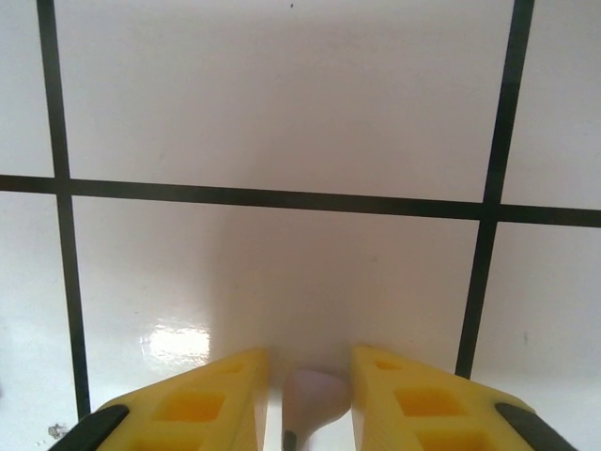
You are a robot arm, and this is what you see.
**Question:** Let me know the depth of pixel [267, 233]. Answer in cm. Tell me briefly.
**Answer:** Somewhere near 8.7 cm.

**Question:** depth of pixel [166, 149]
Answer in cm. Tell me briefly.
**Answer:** 8.4 cm from the camera.

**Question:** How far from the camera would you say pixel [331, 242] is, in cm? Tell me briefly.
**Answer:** 8.7 cm.

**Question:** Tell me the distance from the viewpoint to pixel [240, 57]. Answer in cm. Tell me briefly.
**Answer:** It's 7.9 cm away.

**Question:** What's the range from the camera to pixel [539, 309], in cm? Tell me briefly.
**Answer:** Estimated at 8.7 cm.

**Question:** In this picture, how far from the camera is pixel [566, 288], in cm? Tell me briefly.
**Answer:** I'd say 8.5 cm.

